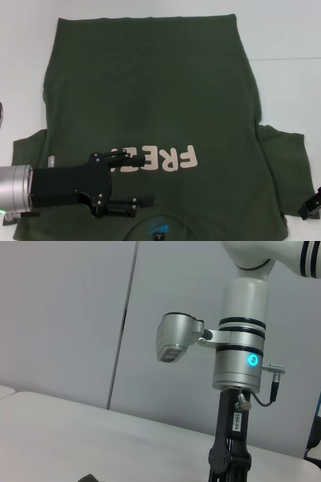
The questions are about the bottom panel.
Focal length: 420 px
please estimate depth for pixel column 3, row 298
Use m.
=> 0.862 m.
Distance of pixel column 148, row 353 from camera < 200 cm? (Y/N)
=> Y.
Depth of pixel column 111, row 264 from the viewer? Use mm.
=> 811 mm.
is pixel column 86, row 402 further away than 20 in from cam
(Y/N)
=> Y.
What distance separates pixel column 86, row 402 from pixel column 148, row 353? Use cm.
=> 16.5 cm.
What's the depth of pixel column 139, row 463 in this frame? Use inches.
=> 24.9 in.
